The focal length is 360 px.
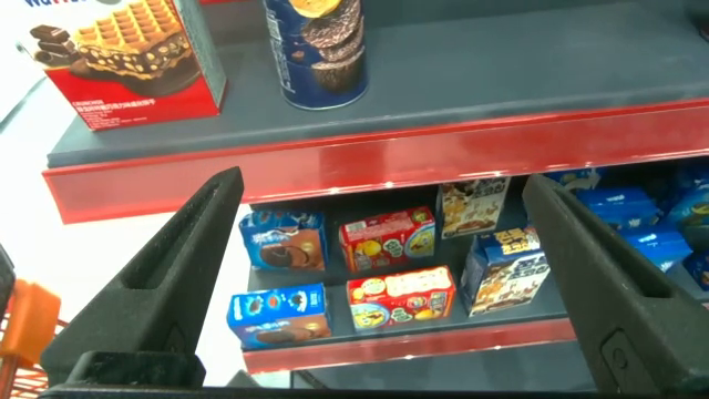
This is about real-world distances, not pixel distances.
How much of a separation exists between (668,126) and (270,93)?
0.256 metres

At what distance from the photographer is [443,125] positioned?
0.730 feet

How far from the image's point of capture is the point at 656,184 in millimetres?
507

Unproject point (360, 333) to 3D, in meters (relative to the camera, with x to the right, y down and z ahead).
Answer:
(0.008, 0.171, 0.479)

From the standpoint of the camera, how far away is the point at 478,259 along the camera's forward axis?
0.422 m

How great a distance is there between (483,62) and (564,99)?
0.202ft

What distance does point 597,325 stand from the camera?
89 millimetres

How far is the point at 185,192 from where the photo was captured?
23.0 cm

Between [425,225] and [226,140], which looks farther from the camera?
[425,225]

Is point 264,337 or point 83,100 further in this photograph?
point 264,337

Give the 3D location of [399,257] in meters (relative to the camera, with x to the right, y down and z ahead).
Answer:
(0.067, 0.079, 0.539)

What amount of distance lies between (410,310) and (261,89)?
0.334 metres

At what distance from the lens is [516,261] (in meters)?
0.403

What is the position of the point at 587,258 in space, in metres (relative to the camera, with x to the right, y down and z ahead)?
(0.060, 0.014, 0.093)

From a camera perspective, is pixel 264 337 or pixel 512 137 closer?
pixel 512 137

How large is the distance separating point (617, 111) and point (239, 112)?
23.7 cm

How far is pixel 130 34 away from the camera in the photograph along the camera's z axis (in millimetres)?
195

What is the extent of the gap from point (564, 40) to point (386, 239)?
31.7 cm

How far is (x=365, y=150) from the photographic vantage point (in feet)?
0.725

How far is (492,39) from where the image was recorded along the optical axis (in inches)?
10.87

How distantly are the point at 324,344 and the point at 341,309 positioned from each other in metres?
0.051
